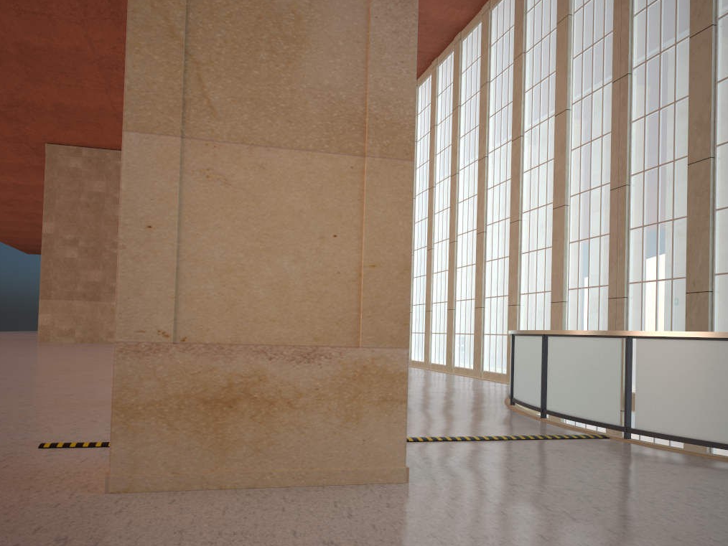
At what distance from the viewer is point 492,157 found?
2944 cm

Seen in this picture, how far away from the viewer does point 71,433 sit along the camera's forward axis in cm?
922

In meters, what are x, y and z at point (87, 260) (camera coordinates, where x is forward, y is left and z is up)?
(56.37, 24.49, 1.06)

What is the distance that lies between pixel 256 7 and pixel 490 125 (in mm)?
24445

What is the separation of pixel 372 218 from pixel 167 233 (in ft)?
6.98

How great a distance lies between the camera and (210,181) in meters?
6.53

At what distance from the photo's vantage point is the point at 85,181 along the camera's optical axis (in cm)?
5692

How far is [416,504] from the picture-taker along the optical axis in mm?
5902

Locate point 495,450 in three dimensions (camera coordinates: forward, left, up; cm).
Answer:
(888, -187, -252)

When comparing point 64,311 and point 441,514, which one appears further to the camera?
point 64,311

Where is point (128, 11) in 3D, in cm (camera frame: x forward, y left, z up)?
(643, 232, 256)

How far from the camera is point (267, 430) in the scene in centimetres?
643

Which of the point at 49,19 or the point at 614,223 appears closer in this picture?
the point at 614,223

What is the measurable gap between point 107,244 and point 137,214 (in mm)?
54729

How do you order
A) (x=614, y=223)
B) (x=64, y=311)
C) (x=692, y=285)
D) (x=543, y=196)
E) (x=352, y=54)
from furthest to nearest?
(x=64, y=311)
(x=543, y=196)
(x=614, y=223)
(x=692, y=285)
(x=352, y=54)

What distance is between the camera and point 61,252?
55877 mm

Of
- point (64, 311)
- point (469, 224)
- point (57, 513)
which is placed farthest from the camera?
point (64, 311)

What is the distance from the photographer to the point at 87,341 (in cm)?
5577

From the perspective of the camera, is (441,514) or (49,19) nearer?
(441,514)

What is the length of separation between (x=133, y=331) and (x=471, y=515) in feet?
11.9

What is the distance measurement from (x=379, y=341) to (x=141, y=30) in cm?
394

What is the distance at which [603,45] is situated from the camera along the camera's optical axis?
21.9 metres

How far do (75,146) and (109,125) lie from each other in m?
8.01
